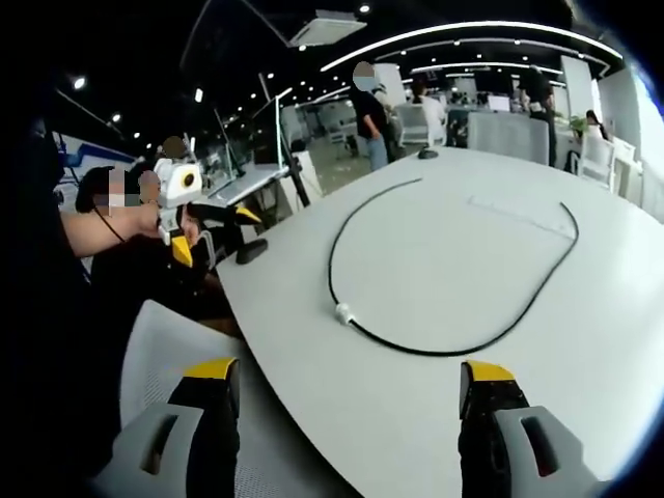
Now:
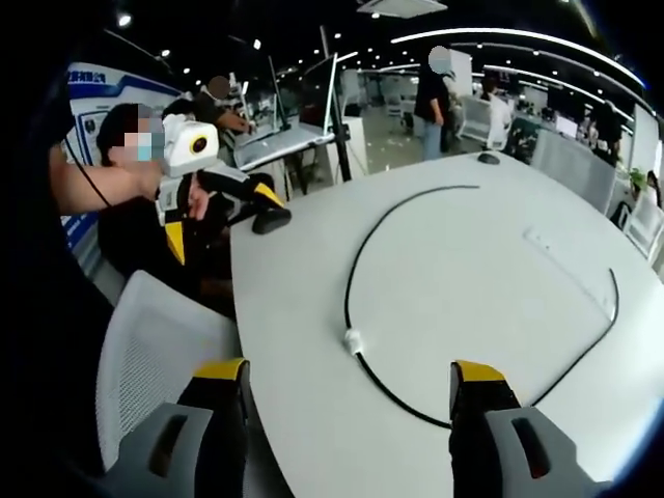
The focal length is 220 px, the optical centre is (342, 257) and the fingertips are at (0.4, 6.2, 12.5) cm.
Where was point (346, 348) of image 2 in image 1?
[340, 320]
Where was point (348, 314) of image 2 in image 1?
[334, 294]
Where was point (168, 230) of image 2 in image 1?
[176, 242]
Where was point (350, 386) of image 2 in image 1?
[350, 347]
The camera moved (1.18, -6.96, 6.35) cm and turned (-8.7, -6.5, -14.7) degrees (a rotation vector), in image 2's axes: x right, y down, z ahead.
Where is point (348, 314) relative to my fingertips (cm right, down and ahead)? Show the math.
Same point in image 1: (334, 294)
Lens distortion: small
Corrected for the turn = (334, 294) rotated by (8.7, 6.5, 14.7) degrees = (354, 261)
Shift in y = 261 - 314 = -53 px
Pixels from centre = 261 - 257 = 4 px
Depth = (focal length · move down - pixels from centre · move ahead) / shift = (220 · (-6.96) - 4 · 6.35) / (-53) = (-1531.2 - 25.4) / (-53) = -1556.6 / (-53) = 29.4 cm
Right of the camera ≈ 0.8 cm
Down from the camera ≈ 7.8 cm
Offset = (right, down, depth) - fingertips = (0.8, 7.8, 29.4) - (0.4, 6.2, 12.5) = (0.4, 1.6, 16.9) cm
Between the fingers? no
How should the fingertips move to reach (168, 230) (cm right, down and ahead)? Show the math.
Same point in image 1: (176, 242)
Lens distortion: too large to triangulate
Depth by eye ≈ 17.5 cm
Right of the camera ≈ -18.1 cm
Down from the camera ≈ -2.8 cm
Offset = (right, down, depth) - fingertips = (-18.1, -2.8, 17.5) - (0.4, 6.2, 12.5) = (-18.5, -9.0, 5.0) cm
Between the fingers? no
